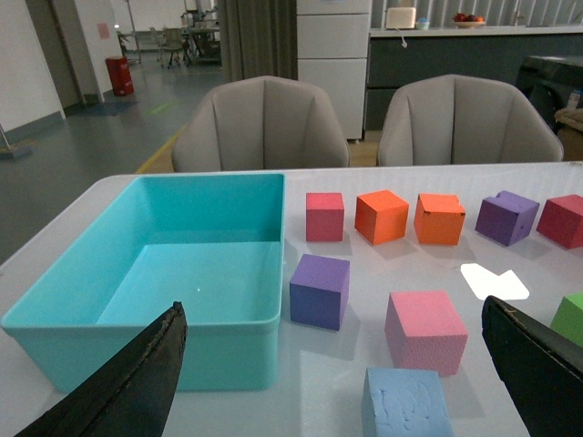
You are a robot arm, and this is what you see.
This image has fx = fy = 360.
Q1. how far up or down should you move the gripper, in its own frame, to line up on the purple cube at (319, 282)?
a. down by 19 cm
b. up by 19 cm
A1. a.

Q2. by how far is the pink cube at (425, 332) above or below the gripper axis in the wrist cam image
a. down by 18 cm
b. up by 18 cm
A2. a.

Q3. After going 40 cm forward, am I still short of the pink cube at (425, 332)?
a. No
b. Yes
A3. a.

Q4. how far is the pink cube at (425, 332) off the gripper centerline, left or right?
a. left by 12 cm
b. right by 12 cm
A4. b.

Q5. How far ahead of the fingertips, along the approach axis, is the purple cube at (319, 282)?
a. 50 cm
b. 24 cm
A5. b.

